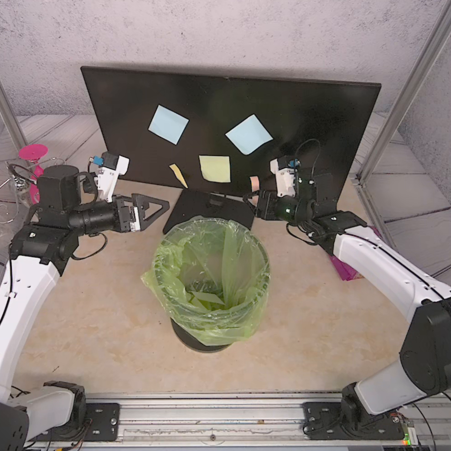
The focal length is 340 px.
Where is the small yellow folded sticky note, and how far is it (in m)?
(175, 170), 0.920 m
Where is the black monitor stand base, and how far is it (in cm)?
(193, 204), 114.1 cm
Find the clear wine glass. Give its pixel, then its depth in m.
(3, 213), 0.779 m
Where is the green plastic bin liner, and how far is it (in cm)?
(211, 276), 87.5 cm
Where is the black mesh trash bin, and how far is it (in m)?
(201, 348), 0.850 m
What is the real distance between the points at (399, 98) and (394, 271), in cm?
73.5
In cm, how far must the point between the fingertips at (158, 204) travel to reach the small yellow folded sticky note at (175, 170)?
25.0
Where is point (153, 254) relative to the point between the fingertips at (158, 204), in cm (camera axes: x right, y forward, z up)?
-1.2, 3.2, -10.5
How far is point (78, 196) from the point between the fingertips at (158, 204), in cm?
16.9
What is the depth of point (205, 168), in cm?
88.0
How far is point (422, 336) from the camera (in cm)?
44.2
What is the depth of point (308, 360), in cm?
83.0
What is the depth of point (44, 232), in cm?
52.3
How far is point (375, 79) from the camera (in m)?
0.99
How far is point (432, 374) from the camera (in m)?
0.44
